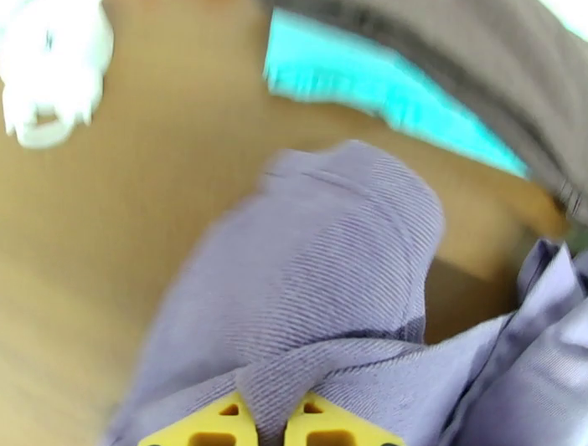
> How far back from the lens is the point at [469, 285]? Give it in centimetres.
21.3 centimetres or so.
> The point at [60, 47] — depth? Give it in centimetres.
Around 17.6 centimetres.
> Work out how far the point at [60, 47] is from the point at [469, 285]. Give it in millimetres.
Close to 324 millimetres.
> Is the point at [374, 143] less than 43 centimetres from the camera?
yes
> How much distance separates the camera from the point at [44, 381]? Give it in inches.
It's 6.2 inches away.
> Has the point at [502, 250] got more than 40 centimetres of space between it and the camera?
no
